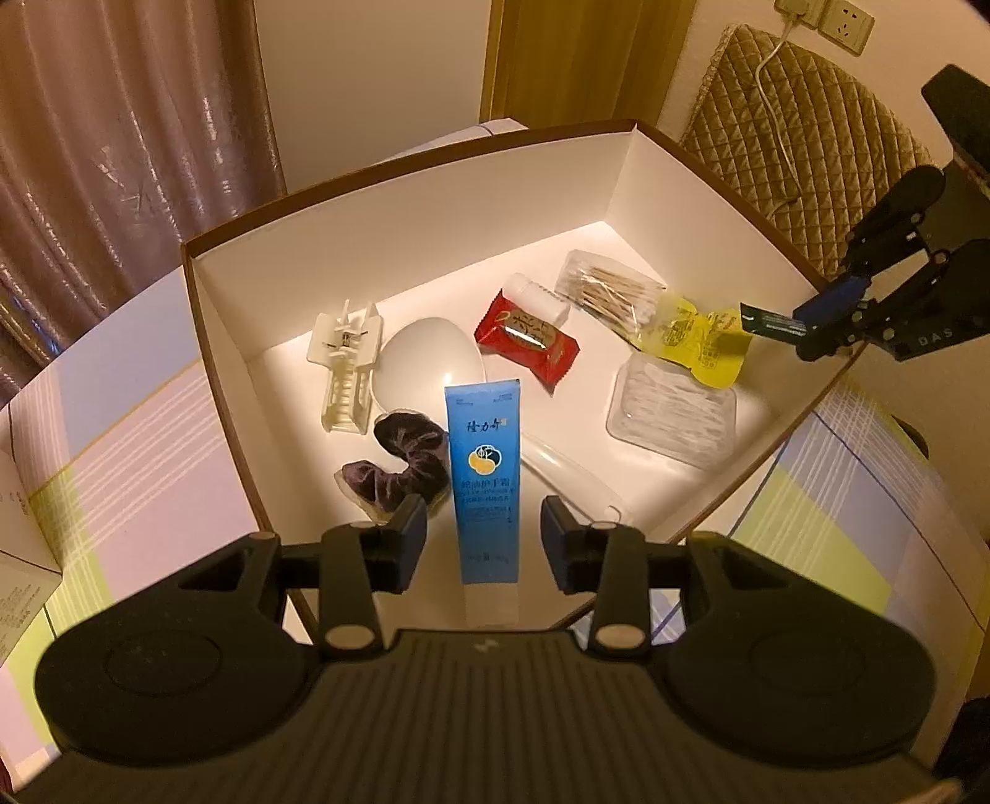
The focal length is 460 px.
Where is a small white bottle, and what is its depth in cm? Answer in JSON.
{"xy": [531, 297], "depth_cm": 31.6}
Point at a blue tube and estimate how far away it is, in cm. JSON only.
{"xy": [482, 414], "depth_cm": 26.9}
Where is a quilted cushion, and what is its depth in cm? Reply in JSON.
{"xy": [820, 112], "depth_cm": 48.9}
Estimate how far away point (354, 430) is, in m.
0.27
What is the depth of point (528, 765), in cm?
3.8
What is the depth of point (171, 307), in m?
0.32
